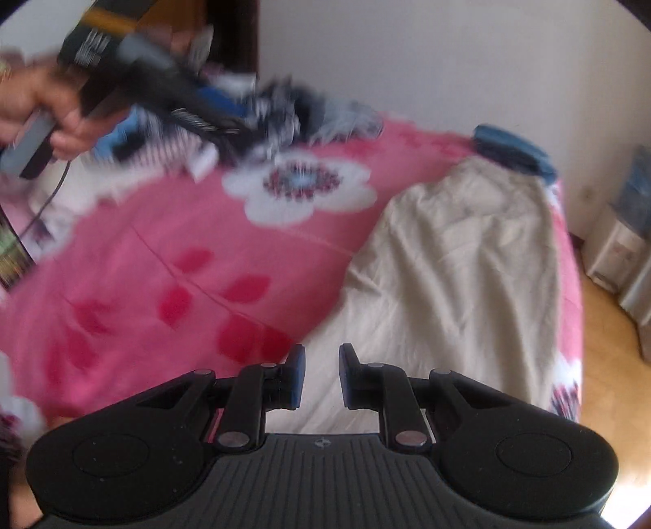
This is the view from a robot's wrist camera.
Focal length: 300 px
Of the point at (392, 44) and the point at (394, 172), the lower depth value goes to the point at (394, 172).
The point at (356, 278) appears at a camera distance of 30.4 cm.
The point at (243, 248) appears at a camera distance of 35.4 cm.
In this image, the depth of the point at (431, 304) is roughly 28.2 cm.
